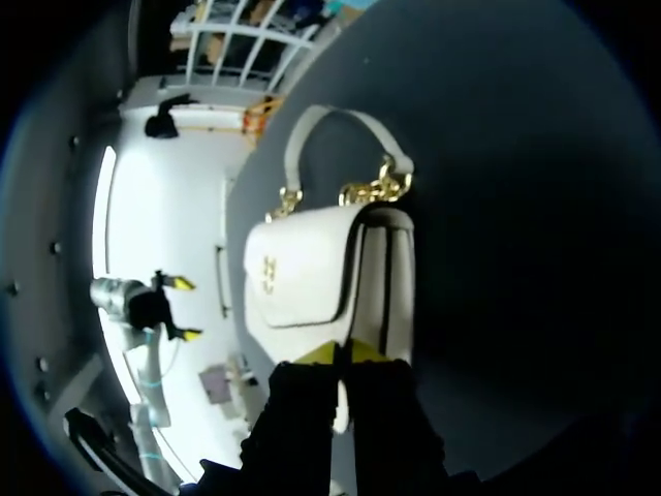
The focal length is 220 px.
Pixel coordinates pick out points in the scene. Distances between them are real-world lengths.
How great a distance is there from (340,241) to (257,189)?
0.361 meters

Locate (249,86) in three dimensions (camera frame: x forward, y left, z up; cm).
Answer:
(246.6, 144.2, 269.4)

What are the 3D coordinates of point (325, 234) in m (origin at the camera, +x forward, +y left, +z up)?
(0.123, 0.008, 0.013)

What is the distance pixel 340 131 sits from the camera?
175mm

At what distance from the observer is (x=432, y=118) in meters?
0.102

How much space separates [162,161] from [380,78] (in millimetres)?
3064

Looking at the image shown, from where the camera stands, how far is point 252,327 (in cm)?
22.3

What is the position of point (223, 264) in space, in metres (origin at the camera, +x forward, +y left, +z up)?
(2.484, 1.471, -0.089)

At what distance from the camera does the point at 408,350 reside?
11.9 cm

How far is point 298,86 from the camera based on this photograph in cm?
25.0

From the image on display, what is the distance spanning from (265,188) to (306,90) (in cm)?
18.6

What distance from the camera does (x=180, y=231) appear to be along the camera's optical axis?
2.147 m

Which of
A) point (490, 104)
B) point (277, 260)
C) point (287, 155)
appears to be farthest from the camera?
point (287, 155)

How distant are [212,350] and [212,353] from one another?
50 millimetres

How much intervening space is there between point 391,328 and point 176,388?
11.579 ft

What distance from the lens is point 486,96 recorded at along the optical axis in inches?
2.80

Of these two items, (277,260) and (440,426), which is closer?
(440,426)

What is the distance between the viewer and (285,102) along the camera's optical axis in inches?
11.41

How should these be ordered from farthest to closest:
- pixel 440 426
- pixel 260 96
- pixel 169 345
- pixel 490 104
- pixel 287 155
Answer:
pixel 260 96, pixel 169 345, pixel 287 155, pixel 440 426, pixel 490 104

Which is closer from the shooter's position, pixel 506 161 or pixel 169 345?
pixel 506 161

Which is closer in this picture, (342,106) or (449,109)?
(449,109)

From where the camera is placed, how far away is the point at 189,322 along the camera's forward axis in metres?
2.255

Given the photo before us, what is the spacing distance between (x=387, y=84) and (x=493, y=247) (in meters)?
0.136
